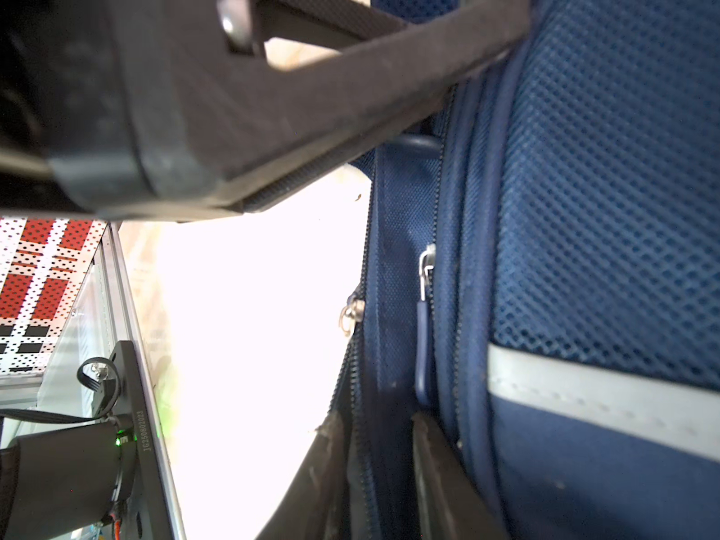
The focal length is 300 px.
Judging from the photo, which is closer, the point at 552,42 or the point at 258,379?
the point at 552,42

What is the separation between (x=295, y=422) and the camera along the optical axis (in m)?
0.155

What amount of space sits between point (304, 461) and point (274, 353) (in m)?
0.106

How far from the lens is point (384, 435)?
8.3cm

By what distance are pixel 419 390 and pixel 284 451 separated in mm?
104

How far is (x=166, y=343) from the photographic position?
10.41 inches

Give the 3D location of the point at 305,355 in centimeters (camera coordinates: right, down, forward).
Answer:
(-2.8, 4.2, 16.0)

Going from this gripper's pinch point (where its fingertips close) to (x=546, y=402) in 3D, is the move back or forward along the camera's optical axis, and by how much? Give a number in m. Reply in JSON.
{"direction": "back", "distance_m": 0.034}

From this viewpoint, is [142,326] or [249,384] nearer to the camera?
[249,384]

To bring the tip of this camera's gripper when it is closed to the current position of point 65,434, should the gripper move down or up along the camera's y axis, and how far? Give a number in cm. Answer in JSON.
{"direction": "down", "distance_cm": 5.8}

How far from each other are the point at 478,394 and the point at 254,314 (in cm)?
15.7

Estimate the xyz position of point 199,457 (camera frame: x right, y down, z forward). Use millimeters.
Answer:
(-104, 114, 202)

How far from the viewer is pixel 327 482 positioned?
0.225 ft

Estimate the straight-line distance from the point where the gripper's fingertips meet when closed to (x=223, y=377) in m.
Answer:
0.143

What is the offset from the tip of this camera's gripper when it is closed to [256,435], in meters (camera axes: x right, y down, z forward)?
(-0.062, 0.036, 0.077)

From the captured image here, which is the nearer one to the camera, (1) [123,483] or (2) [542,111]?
(2) [542,111]

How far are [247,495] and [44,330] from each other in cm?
49.9

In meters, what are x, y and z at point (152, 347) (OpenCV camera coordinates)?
(-0.186, 0.065, 0.280)

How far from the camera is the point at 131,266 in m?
0.359

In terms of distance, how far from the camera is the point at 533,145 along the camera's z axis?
0.208 ft

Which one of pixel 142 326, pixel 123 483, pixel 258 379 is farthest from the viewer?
pixel 142 326

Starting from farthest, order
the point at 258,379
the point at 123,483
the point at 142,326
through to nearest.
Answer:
the point at 142,326 > the point at 123,483 > the point at 258,379

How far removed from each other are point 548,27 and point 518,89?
0.51 inches

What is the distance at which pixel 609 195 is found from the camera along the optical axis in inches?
2.18

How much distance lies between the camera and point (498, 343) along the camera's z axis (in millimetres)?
69

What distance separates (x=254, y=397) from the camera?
179mm

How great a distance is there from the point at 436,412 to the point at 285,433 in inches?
4.07
